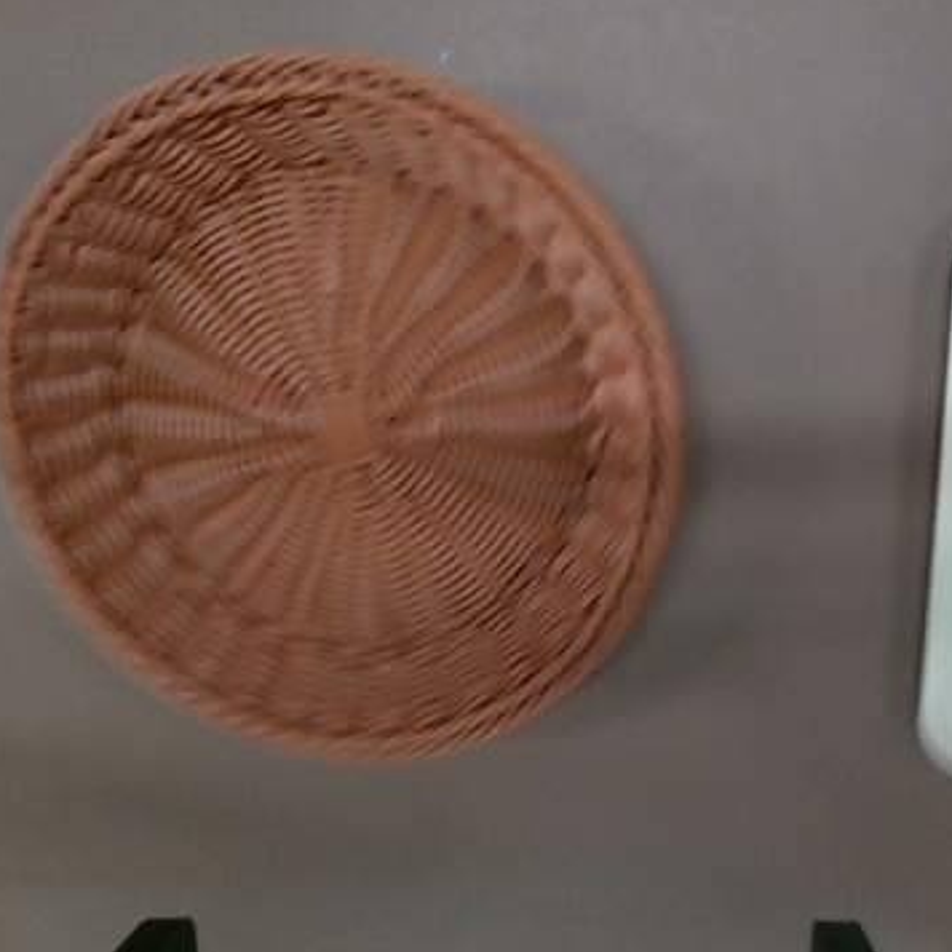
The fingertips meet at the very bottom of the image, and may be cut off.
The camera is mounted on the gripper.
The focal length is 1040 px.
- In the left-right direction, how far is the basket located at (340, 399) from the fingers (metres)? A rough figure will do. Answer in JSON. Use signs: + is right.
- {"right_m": -0.10}
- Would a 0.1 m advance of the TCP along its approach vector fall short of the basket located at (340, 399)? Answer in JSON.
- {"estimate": true}
